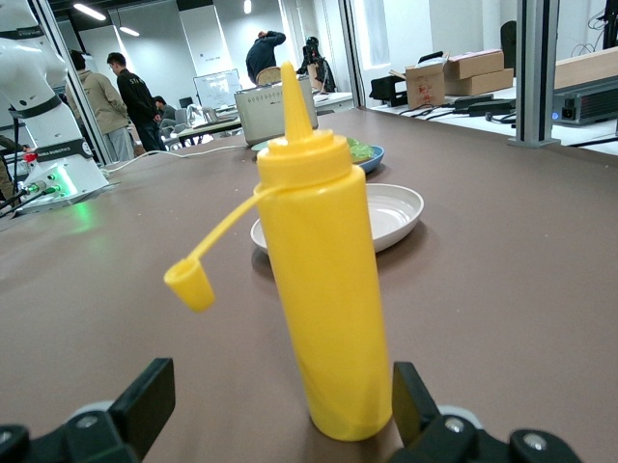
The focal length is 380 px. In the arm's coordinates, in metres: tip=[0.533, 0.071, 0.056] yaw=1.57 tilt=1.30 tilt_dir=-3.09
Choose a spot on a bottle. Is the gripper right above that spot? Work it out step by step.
Bottle: pixel (323, 289)
Going straight down, the gripper lands at: (315, 461)
Error right in the image ≈ 0.024 m
Error up in the image ≈ 0.005 m
Image right, in the arm's axes = (cos(yaw), sin(yaw)) = (cos(1.57), sin(1.57)) = (0.001, 1.000)
Image up, in the arm's axes = (-sin(yaw), cos(yaw)) = (-1.000, 0.001)
Move = error right · image right + error up · image up = 0.024 · (0.001, 1.000) + 0.005 · (-1.000, 0.001) = (-0.005, 0.024) m
New position = tip + move = (0.533, 0.071) + (-0.005, 0.024) = (0.528, 0.095) m
Distance to move = √((-0.005)² + 0.024²) = 0.025 m
Lined up (within 0.02 m)? 0.025 ≥ 0.02, so no
